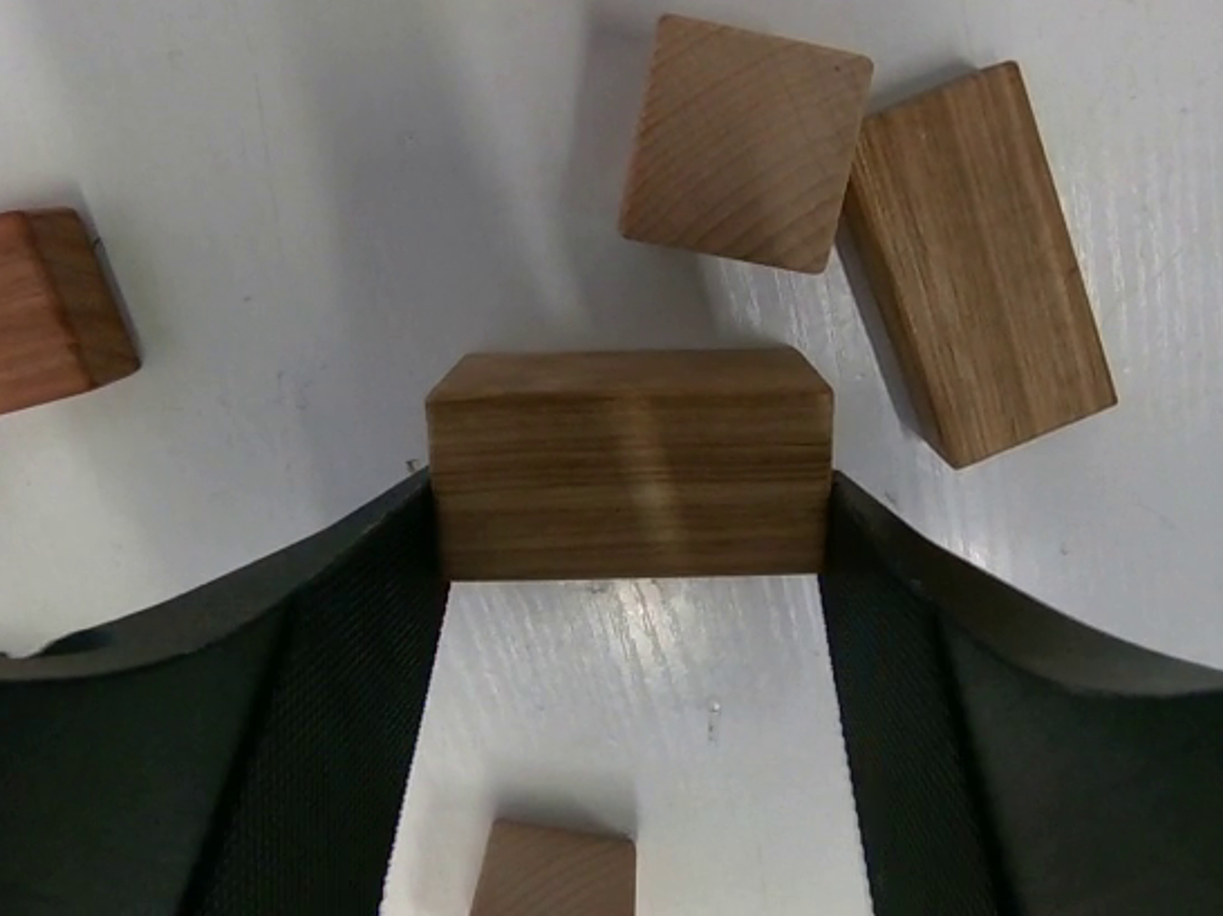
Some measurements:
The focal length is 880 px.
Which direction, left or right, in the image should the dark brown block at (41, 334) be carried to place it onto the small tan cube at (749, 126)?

right

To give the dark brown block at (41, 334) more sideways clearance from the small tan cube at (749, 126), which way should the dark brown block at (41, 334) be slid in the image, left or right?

left

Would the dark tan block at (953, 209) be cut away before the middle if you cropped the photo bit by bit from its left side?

no

